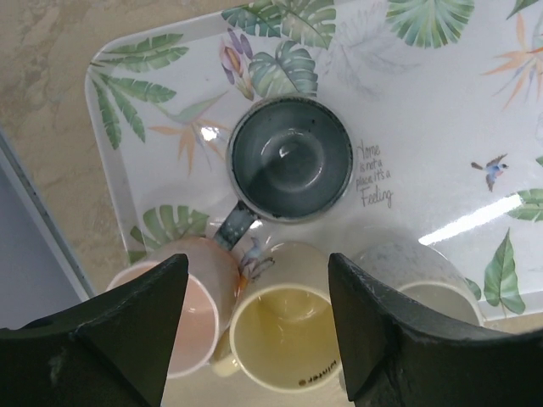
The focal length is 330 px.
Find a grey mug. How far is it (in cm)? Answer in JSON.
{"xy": [290, 158], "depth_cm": 28.7}
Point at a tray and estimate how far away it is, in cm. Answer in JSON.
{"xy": [424, 102], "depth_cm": 28.2}
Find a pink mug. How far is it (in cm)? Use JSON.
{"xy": [191, 314], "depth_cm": 28.5}
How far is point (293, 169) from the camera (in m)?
0.288
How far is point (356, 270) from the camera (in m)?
0.122
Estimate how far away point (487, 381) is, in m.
0.046
